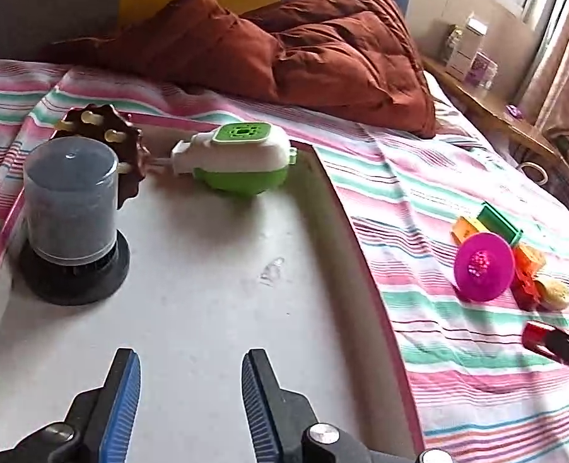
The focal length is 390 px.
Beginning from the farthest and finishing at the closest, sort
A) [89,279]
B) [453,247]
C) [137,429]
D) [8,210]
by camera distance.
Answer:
[453,247]
[8,210]
[89,279]
[137,429]

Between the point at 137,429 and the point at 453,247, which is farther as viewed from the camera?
the point at 453,247

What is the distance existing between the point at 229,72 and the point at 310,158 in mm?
155

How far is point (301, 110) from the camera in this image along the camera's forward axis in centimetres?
44.1

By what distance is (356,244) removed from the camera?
0.748 ft

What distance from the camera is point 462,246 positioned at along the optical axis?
0.309 meters

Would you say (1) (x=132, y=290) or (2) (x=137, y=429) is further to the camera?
(1) (x=132, y=290)

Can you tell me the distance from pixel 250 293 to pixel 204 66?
0.268 metres

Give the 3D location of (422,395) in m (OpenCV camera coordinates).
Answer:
(0.086, 0.091, 0.204)

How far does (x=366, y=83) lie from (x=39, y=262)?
1.395 ft

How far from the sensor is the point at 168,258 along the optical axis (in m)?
0.206

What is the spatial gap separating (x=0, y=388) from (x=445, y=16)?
1648 millimetres

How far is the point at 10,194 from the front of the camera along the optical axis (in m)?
0.194

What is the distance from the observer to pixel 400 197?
37.3 cm

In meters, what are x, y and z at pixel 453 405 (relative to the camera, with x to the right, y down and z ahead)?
(0.109, 0.100, 0.205)

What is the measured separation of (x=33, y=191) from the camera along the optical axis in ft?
0.435

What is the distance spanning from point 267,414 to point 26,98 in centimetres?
34.9

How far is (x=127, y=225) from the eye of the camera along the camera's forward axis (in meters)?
0.212

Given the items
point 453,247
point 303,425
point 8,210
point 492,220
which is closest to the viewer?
point 303,425

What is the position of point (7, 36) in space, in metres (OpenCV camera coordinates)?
(-0.633, -0.498, 0.679)

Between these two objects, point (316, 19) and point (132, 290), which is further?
point (316, 19)

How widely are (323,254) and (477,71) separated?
1371mm

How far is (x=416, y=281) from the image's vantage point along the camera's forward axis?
283 mm
